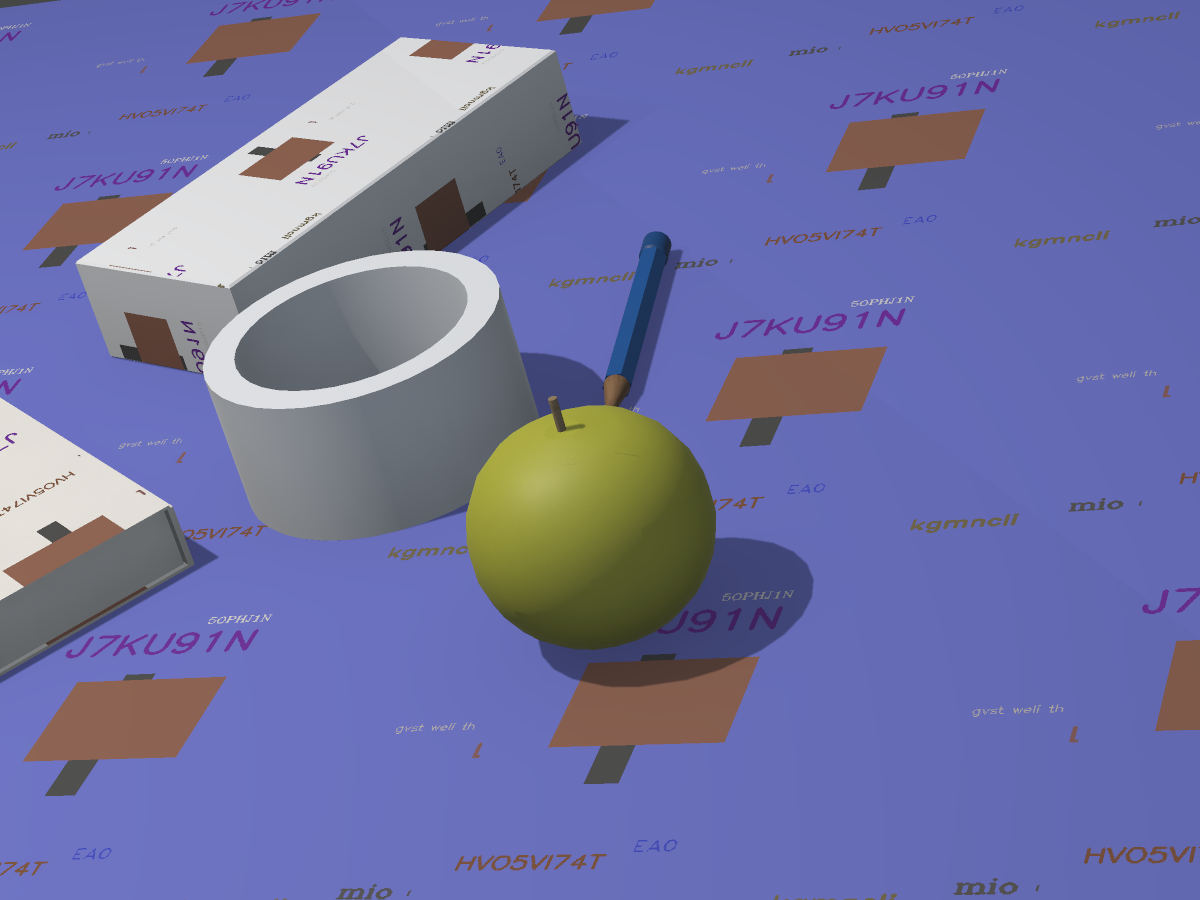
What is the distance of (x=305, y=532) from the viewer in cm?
97.7

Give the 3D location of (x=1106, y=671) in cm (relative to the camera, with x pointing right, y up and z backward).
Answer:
(13.1, -5.7, -81.3)

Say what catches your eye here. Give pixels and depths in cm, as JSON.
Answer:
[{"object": "pencil", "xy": [636, 317], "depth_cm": 102.9}, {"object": "box", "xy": [333, 190], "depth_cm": 110.3}]

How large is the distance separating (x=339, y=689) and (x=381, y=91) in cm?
33.8

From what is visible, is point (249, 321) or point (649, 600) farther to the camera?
point (249, 321)

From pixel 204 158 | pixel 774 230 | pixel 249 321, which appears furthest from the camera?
pixel 204 158

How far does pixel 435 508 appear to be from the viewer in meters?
0.968

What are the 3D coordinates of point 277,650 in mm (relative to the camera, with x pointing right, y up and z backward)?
(-95, -59, -926)

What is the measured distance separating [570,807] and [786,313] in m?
0.255

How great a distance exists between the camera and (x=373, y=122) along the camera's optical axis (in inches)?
45.16

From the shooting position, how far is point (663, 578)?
852 millimetres

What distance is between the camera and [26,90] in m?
1.383

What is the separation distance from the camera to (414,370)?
950 mm

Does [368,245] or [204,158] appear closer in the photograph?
[368,245]

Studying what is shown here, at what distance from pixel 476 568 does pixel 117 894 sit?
13.1cm

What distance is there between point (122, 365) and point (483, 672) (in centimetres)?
28.4

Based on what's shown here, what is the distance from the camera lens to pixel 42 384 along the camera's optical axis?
1.122 meters

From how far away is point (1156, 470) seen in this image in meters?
0.889
